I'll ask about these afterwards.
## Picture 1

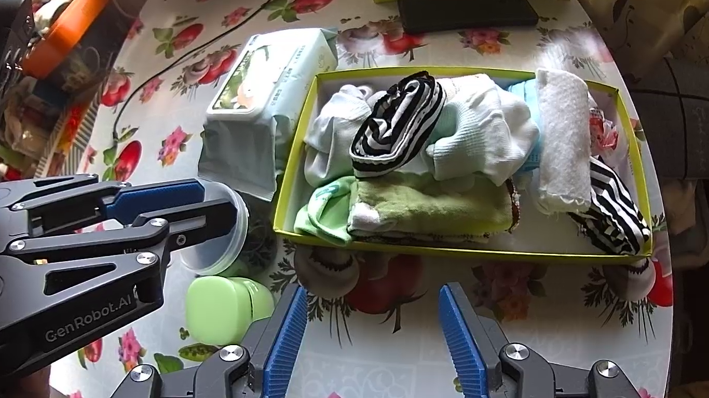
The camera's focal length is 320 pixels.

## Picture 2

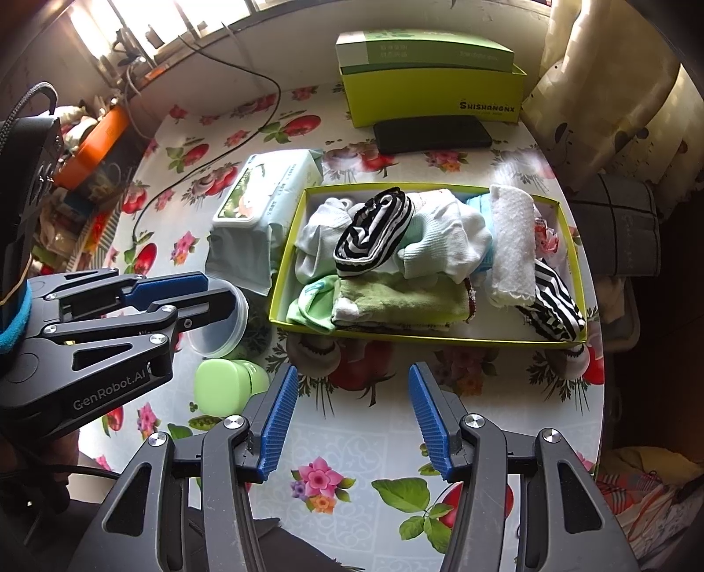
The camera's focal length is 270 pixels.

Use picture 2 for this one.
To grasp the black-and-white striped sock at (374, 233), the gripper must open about 1.7 in.
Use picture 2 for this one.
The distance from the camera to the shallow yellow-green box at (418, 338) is 7.8 in.
